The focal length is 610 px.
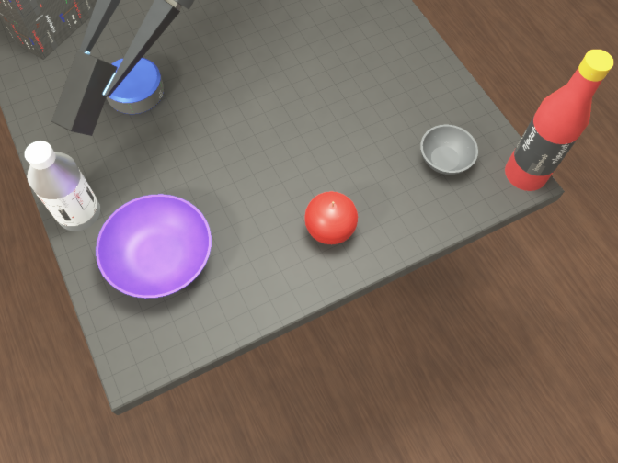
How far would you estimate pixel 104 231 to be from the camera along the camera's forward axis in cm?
77.2

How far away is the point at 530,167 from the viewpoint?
0.808 m

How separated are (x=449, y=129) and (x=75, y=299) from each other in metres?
0.554

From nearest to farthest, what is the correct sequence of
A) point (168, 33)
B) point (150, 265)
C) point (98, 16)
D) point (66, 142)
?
point (98, 16)
point (150, 265)
point (66, 142)
point (168, 33)

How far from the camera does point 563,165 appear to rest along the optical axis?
1.823m

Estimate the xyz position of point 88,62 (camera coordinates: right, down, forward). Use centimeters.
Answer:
(-22.9, -17.6, 63.3)

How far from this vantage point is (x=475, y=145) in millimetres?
850

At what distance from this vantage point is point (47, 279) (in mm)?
1627

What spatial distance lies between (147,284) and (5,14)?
18.14 inches

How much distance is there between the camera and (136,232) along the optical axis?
80.3cm

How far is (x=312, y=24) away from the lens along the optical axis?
982mm

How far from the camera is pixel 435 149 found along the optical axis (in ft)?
2.874

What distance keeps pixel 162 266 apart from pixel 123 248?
5.7 centimetres

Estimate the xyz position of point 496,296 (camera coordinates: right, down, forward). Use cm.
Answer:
(50.2, 17.4, 163.5)

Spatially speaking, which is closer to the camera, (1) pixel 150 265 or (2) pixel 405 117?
(1) pixel 150 265

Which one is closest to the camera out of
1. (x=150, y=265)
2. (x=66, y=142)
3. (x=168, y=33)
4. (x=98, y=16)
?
(x=98, y=16)

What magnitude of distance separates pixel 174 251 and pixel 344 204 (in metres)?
0.231

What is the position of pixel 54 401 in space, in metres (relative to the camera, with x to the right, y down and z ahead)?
(-0.621, 0.417, 1.488)

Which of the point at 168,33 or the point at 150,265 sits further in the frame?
the point at 168,33

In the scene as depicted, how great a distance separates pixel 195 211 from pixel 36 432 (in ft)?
3.212

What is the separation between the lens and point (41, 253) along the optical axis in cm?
166.1

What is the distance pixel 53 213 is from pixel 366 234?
405 millimetres
